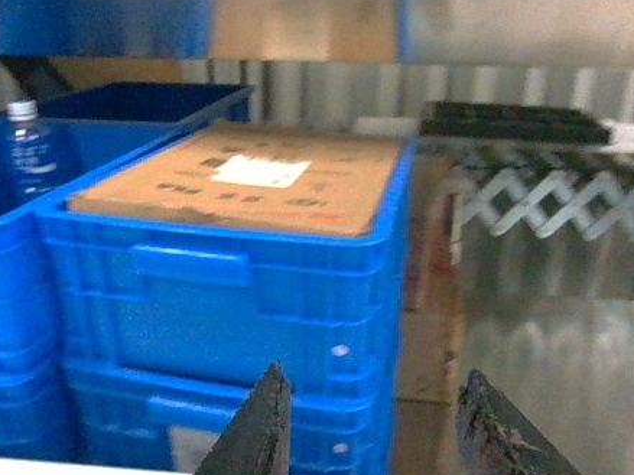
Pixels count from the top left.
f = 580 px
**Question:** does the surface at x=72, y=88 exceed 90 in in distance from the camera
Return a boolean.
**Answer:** False

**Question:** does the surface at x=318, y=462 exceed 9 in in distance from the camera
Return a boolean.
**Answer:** True

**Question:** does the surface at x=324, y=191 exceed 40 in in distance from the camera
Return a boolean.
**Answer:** False

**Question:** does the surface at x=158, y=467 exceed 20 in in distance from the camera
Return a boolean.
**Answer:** True

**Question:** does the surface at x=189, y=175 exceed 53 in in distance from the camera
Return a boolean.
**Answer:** False

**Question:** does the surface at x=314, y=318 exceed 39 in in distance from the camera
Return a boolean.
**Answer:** False

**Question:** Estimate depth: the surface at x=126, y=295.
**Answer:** 20.9 in.

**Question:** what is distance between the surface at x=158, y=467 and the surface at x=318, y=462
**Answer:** 7.0 in.

